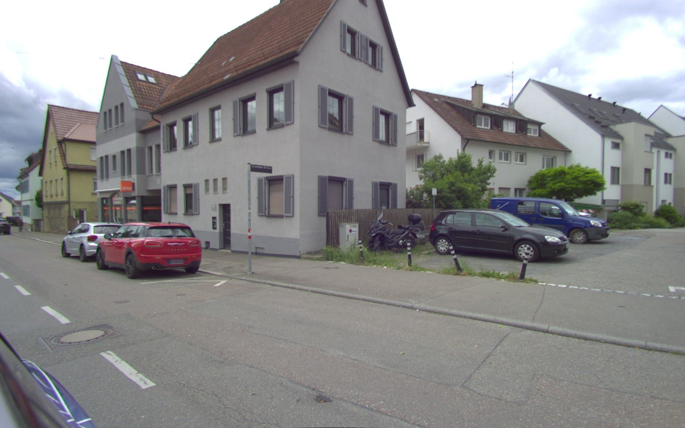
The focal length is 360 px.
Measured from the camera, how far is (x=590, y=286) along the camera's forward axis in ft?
22.6

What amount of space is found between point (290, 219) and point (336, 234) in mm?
1692

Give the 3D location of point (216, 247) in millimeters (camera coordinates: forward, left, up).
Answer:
(15428, 5253, -1450)

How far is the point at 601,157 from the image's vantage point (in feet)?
92.9

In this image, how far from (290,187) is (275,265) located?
9.14 ft

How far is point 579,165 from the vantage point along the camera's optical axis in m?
25.6

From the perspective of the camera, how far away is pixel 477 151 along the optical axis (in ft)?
83.7

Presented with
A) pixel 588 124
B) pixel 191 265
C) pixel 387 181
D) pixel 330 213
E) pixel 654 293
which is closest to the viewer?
pixel 654 293

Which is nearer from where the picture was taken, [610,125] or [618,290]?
[618,290]

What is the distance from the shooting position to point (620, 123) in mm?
30086

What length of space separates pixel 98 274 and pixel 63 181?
29752mm

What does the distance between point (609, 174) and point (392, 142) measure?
924 inches

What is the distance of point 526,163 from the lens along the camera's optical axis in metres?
28.2

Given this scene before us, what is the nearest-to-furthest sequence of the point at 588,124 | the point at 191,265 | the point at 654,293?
the point at 654,293 → the point at 191,265 → the point at 588,124

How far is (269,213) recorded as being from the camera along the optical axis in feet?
43.0

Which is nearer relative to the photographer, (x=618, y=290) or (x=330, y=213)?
(x=618, y=290)

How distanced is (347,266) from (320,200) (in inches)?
134

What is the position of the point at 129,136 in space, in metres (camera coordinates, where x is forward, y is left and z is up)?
(22.09, 12.89, 4.59)

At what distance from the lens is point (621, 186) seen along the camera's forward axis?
30.0m

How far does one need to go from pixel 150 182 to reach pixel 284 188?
43.1ft

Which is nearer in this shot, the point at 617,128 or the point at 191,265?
the point at 191,265

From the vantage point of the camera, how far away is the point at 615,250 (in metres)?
12.0

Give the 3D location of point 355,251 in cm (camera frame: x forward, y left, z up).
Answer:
(1128, -57, -120)
